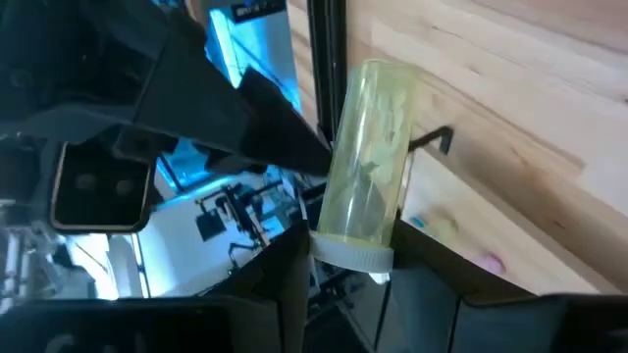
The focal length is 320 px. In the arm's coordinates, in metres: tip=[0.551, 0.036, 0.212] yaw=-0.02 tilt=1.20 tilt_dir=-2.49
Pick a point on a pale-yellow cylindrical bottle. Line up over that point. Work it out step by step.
Pale-yellow cylindrical bottle: at (368, 161)
Where the gripper would land: right of the picture
Offset right in the picture: about -0.009 m
Offset up in the picture: about 0.026 m
Picture right, in the arm's axes = (cos(yaw), sin(yaw)) = (cos(-0.02), sin(-0.02)) = (1.000, -0.020)
Picture up, in the arm's axes = (-sin(yaw), cos(yaw)) = (0.020, 1.000)
Move = offset right * picture right + offset up * picture up = -0.009 * (1.000, -0.020) + 0.026 * (0.020, 1.000) = (-0.008, 0.026) m
Goal = tip + move = (0.551, 0.036) + (-0.008, 0.026) = (0.543, 0.062) m
Length of the move = sqrt((-0.008)^2 + 0.026^2) = 0.027 m
Already lined up (within 0.02 m)? 0.027 >= 0.02, so no
